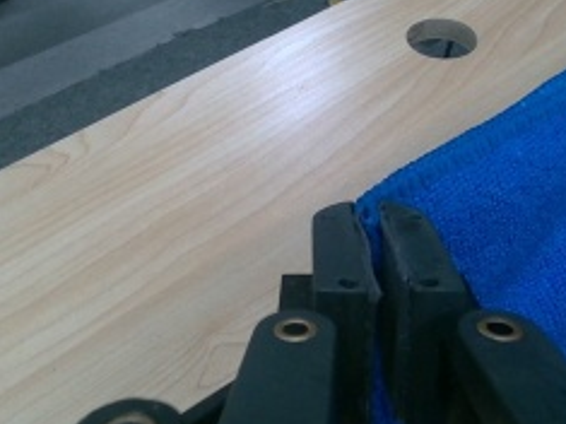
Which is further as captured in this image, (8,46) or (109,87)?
(8,46)

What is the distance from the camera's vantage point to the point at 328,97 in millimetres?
332

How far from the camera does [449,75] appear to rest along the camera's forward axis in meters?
0.34

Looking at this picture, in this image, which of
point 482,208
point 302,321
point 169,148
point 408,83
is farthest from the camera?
point 408,83

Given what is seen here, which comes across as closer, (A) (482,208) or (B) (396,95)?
(A) (482,208)

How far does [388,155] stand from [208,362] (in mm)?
151

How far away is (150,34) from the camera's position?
4.692 ft

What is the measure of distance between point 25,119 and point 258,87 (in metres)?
1.09

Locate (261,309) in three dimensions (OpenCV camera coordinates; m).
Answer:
(-0.010, 0.045, 0.242)

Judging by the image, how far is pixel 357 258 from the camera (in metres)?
0.09

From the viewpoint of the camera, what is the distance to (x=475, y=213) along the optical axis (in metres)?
0.12

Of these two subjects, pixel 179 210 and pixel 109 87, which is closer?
pixel 179 210

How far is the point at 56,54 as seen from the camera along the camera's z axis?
4.617ft

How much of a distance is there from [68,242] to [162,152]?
0.241 ft

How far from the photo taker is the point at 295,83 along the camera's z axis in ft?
1.13

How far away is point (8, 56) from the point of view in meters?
1.42

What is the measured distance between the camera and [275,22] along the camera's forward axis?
4.702 ft

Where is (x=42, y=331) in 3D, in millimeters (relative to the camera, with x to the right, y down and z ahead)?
(-110, 55, 246)

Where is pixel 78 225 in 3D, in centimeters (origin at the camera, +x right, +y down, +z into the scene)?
(-10.8, 0.7, 28.4)

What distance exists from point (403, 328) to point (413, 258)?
0.039 feet

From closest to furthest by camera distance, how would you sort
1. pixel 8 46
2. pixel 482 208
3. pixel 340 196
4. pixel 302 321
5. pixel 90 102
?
pixel 302 321
pixel 482 208
pixel 340 196
pixel 90 102
pixel 8 46

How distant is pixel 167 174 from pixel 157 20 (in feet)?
4.29

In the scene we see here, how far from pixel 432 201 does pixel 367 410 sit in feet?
0.17
